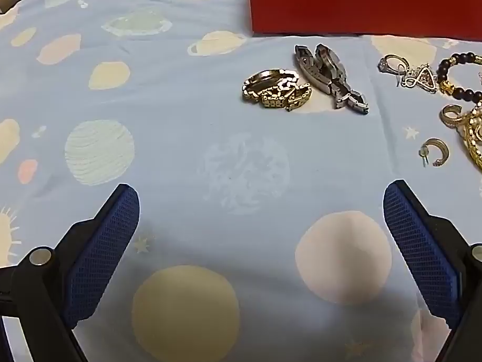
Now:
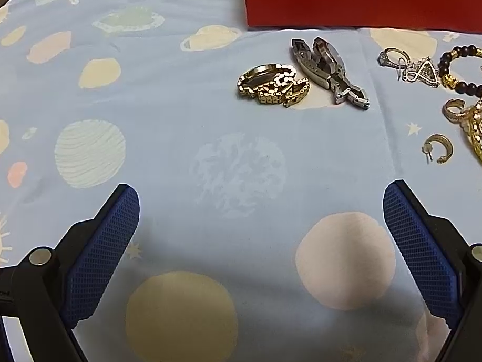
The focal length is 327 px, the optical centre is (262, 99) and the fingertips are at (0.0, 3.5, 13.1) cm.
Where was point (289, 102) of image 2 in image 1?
[292, 106]
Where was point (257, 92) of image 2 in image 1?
[261, 96]
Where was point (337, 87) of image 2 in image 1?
[337, 92]
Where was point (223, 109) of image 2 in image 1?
[229, 112]
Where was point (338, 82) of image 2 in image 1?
[339, 87]
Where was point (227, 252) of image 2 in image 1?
[232, 248]
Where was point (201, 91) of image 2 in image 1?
[207, 94]
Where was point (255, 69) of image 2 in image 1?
[259, 74]
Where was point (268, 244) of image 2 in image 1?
[271, 241]
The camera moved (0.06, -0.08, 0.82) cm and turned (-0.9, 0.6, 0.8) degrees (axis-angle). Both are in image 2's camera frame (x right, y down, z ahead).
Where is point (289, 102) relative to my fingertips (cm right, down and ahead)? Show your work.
Match in image 1: (292, 106)
Lens distortion: small
With the camera's turn undone = (292, 106) rotated by (0.9, -0.6, -0.8) degrees = (289, 100)
Shift in y = 100 - 102 = -2 px, too small to triangulate
Depth by eye: about 19.3 cm
Right of the camera = (x - centre x) * depth / focal length = (289 - 262) * 19.3 / 327 = 1.6 cm
Down from the camera = (y - centre y) * depth / focal length = (102 - 99) * 19.3 / 327 = 0.2 cm
From the fingertips = (right, down, depth) - fingertips = (1.6, 0.2, 19.3) - (0.0, 3.5, 13.1) = (1.6, -3.3, 6.2) cm
Between the fingers? no
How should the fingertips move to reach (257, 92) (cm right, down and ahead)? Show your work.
Match in image 1: (261, 96)
Lens distortion: small
With the camera's turn undone = (261, 96) rotated by (0.9, -0.6, -0.8) degrees = (257, 91)
Shift in y = 91 - 92 = -1 px, too small to triangulate
Depth by eye: about 19.2 cm
Right of the camera = (x - centre x) * depth / focal length = (257 - 262) * 19.2 / 327 = -0.3 cm
Down from the camera = (y - centre y) * depth / focal length = (92 - 99) * 19.2 / 327 = -0.4 cm
From the fingertips = (right, down, depth) - fingertips = (-0.3, -0.4, 19.2) - (0.0, 3.5, 13.1) = (-0.3, -3.9, 6.1) cm
Between the fingers? no
